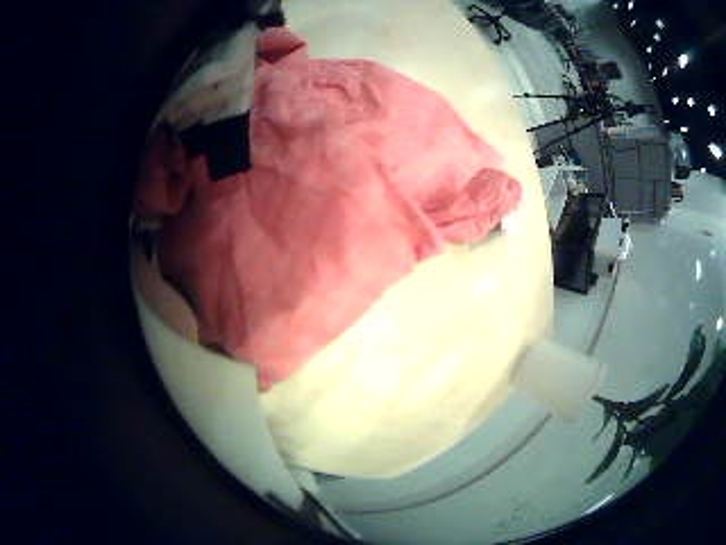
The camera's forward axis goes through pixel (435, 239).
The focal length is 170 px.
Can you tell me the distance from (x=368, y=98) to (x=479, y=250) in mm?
192

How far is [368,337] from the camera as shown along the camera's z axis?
14.1 cm

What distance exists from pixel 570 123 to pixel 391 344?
226.2 centimetres

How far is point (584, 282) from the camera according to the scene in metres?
0.912

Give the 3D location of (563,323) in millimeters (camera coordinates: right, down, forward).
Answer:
(834, 543, 869)

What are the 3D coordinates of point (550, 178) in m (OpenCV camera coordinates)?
(0.796, -0.430, 1.002)

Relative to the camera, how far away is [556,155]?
1205mm

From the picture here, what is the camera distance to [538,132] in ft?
4.874

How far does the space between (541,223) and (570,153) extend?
1793mm

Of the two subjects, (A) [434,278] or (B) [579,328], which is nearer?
(A) [434,278]

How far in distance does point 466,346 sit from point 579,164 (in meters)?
2.040

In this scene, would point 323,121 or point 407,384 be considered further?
point 407,384

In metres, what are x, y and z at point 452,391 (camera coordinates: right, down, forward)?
(0.029, 0.258, 0.228)

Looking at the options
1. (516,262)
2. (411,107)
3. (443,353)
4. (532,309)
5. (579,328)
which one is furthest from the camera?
(579,328)

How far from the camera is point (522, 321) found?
30.7cm

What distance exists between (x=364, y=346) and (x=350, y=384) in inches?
2.44

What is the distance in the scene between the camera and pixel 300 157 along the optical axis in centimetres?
7.7

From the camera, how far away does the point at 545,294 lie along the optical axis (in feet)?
1.156

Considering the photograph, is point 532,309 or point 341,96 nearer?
point 341,96

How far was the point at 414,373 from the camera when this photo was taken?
0.179 metres

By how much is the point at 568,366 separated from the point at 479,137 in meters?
0.490

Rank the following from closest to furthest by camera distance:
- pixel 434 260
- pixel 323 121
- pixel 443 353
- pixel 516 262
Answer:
1. pixel 323 121
2. pixel 434 260
3. pixel 443 353
4. pixel 516 262

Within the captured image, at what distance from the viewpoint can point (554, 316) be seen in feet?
3.082
